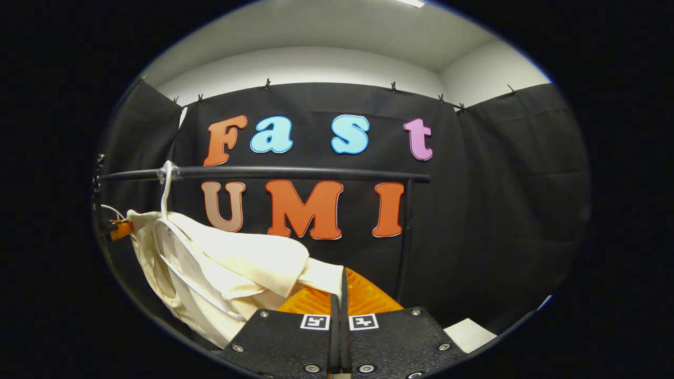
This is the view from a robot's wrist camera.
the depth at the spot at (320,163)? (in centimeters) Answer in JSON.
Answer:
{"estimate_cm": 80.3}
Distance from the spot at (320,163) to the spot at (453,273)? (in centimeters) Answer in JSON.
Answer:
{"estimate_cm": 117.2}
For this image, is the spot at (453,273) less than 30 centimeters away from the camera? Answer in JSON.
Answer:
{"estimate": false}
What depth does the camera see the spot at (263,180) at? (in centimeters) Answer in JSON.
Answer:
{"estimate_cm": 77.2}
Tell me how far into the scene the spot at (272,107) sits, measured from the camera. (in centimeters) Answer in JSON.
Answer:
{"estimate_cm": 80.0}
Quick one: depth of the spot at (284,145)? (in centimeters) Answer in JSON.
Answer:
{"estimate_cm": 79.3}
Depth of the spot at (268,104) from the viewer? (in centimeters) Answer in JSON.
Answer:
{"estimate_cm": 79.8}
